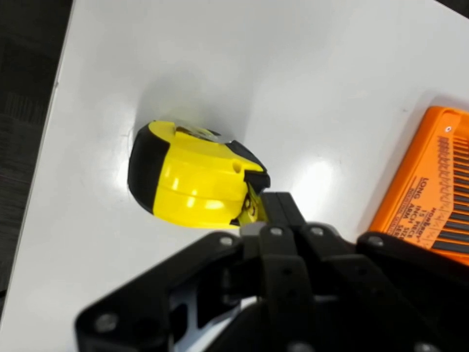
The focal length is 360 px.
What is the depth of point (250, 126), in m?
0.269
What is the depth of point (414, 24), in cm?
25.6
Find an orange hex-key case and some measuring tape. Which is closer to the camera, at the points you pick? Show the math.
Orange hex-key case: at (426, 195), depth ≈ 30.2 cm
Measuring tape: at (199, 181), depth ≈ 19.9 cm
Depths: 19.9 < 30.2
Closer to the camera: measuring tape
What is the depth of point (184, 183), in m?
0.198
